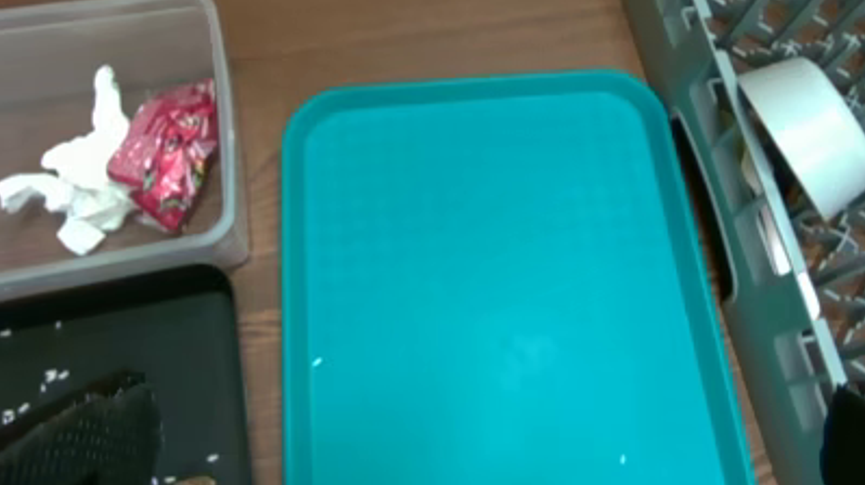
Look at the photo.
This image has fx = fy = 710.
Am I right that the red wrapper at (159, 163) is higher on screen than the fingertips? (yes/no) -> Yes.
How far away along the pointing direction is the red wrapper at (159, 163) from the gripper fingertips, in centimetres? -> The red wrapper at (159, 163): 34.9 centimetres.
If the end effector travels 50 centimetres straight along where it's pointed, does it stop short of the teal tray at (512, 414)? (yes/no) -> No
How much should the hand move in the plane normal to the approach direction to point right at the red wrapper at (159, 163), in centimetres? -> The gripper should go 22.3 centimetres to the left and 13.8 centimetres down.
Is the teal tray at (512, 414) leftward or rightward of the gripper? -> Right for the teal tray at (512, 414).
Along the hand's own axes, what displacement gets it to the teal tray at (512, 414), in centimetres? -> The hand-frame displacement from the fingertips to the teal tray at (512, 414) is 1.4 centimetres to the right, 29.7 centimetres down and 28.4 centimetres forward.
